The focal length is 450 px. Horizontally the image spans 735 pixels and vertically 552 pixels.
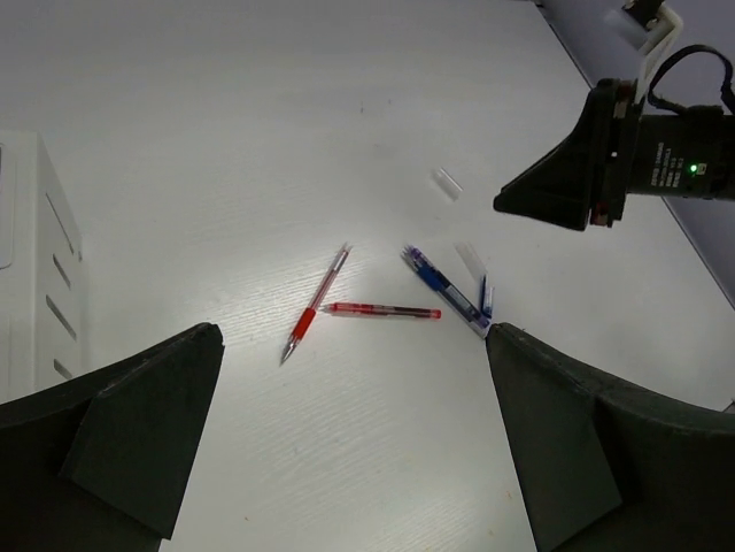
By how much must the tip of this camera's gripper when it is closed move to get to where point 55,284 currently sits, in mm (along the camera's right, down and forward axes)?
(-175, -15, 106)

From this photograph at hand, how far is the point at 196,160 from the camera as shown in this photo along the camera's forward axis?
0.422 metres

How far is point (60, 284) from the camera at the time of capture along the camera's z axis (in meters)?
0.268

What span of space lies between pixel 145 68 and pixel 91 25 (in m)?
0.064

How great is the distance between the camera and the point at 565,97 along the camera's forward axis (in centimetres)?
70.7

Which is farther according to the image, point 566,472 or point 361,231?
point 361,231

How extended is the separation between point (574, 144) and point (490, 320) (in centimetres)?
21.1

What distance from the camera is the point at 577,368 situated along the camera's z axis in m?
0.100

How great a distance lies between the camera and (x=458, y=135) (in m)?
0.575

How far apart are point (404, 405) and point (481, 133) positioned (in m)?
0.379

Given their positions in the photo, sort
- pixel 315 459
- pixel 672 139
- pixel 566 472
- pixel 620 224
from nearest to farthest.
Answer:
pixel 566 472 → pixel 672 139 → pixel 315 459 → pixel 620 224

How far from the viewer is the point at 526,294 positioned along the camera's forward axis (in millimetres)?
514

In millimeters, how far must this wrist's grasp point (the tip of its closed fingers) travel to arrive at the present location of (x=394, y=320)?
289

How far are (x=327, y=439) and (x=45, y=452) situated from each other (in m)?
0.316

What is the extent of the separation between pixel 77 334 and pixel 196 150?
0.204 m

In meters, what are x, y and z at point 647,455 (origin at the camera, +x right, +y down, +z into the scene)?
(0.040, 0.025, 0.065)

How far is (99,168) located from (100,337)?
5.92 inches

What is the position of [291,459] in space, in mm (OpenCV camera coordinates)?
(-63, 139, 353)

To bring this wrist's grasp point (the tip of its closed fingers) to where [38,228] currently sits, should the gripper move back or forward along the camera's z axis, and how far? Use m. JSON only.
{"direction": "forward", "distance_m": 0.082}

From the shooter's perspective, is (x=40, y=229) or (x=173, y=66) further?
(x=173, y=66)

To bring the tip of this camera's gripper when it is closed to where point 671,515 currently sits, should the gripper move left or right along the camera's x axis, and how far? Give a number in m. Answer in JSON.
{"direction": "right", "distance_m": 0.049}

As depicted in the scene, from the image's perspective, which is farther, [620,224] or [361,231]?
[620,224]

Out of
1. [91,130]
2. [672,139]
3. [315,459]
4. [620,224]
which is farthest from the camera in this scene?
[620,224]

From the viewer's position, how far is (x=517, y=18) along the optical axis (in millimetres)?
743

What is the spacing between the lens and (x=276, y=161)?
0.454 metres

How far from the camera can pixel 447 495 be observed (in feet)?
1.279

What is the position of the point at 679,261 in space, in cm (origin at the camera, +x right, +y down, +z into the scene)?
(45.3, -3.1, 65.4)
